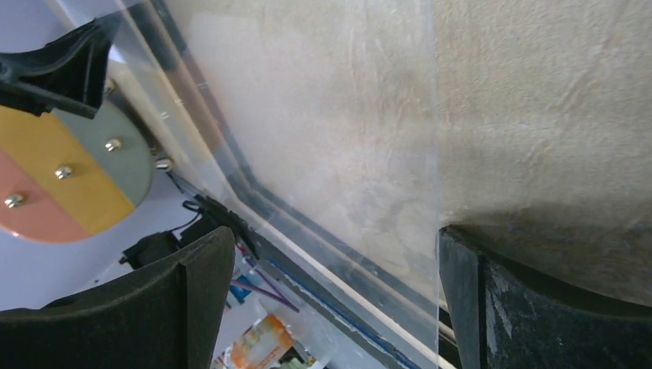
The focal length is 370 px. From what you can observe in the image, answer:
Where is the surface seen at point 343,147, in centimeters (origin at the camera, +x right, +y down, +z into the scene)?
(0.8, -1.7, 16.8)

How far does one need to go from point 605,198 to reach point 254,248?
0.485 metres

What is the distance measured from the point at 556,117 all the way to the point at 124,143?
644 millimetres

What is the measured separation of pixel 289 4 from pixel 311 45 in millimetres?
15

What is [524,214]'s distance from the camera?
108 millimetres

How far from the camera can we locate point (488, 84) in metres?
0.091

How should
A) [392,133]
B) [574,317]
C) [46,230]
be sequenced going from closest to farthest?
[574,317] → [392,133] → [46,230]

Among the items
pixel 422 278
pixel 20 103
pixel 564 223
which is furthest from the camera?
pixel 20 103

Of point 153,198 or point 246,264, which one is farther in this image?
point 153,198

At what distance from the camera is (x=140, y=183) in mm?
627

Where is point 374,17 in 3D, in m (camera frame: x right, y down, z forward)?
(0.014, -0.048, 0.106)

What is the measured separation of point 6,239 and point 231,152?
0.627 metres

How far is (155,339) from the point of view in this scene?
8.5 centimetres

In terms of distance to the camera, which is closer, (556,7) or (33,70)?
(556,7)

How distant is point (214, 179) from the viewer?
46.6 cm

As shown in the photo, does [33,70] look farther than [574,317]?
Yes

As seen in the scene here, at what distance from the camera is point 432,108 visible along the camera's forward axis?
111 millimetres

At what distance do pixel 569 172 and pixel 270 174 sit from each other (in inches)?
8.36

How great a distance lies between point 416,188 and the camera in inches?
5.64

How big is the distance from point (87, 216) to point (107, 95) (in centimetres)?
19.6

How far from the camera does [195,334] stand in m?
0.108

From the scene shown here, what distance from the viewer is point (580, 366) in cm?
5.9

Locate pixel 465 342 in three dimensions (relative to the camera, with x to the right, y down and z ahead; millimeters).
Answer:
(45, 51, 114)
